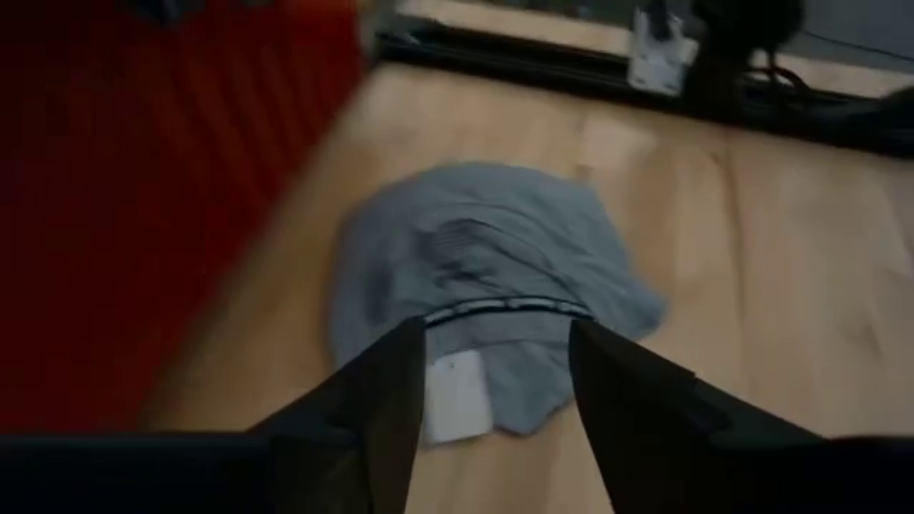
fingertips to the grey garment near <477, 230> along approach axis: 20 centimetres
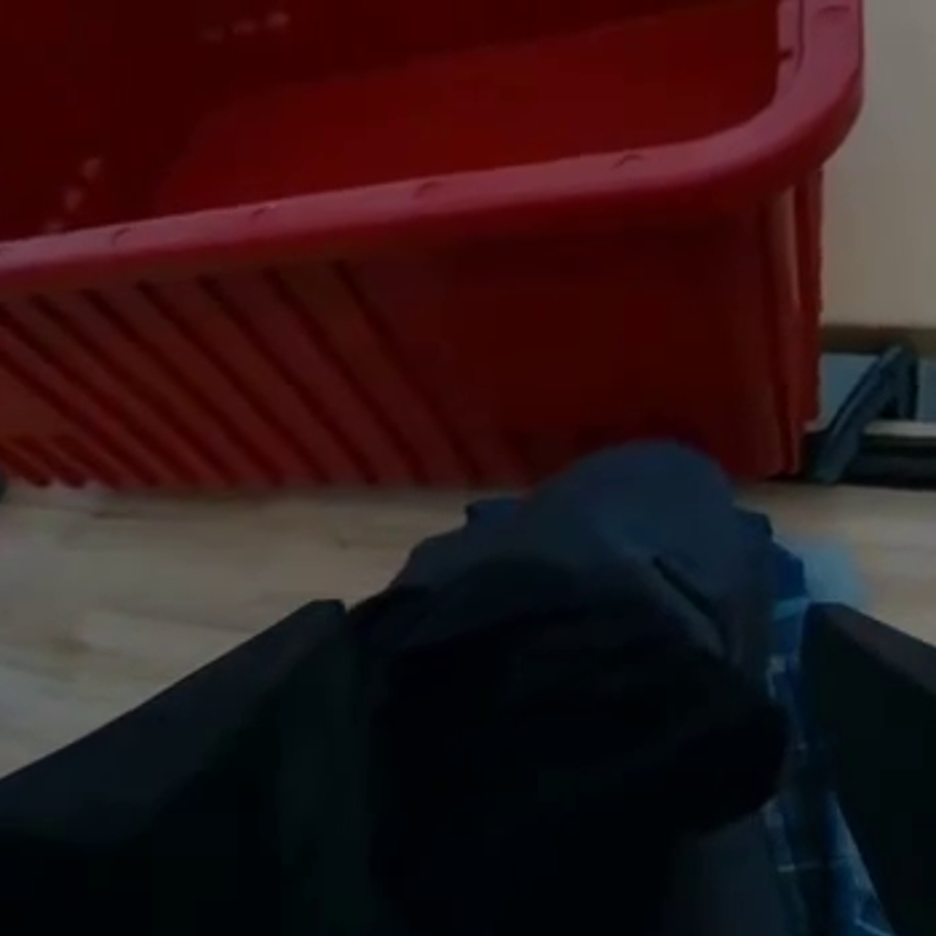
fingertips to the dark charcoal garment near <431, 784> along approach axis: 7 centimetres
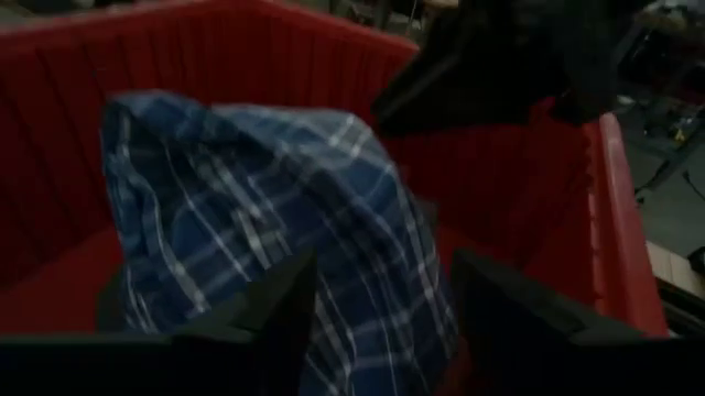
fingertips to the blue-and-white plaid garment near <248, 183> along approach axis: 9 centimetres
